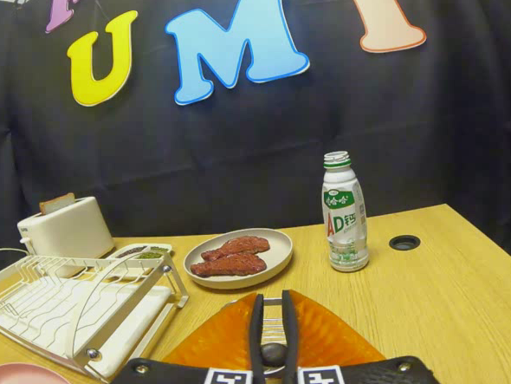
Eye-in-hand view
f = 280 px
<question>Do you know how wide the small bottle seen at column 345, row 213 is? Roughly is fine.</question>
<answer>0.06 m</answer>
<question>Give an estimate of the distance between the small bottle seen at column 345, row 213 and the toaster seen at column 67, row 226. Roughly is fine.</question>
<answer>0.59 m</answer>
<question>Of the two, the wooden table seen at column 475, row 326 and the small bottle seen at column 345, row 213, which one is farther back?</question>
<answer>The small bottle</answer>
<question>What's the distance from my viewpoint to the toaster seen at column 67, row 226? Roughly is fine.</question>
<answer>0.51 m</answer>
